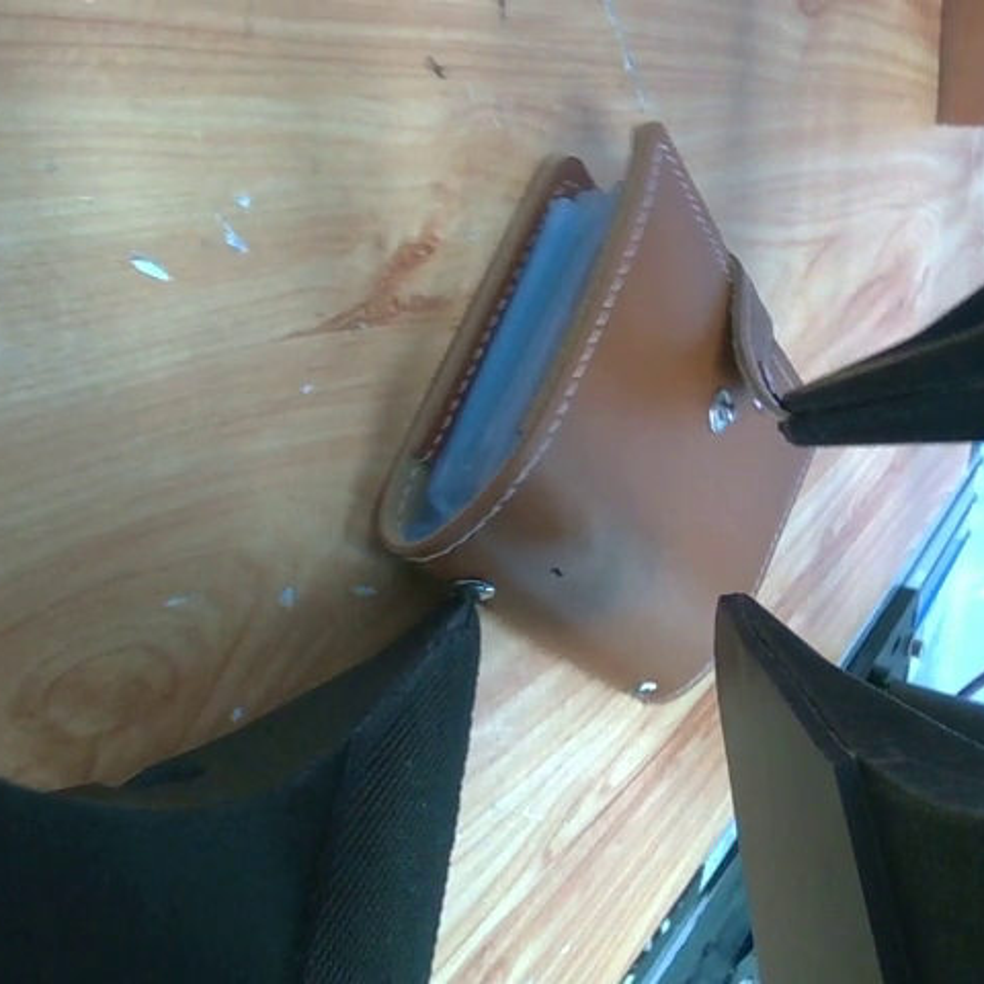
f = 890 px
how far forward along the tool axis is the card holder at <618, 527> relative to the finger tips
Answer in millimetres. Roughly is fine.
approx. 11 millimeters
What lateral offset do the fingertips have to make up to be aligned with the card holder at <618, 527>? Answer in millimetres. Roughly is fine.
right 5 millimeters
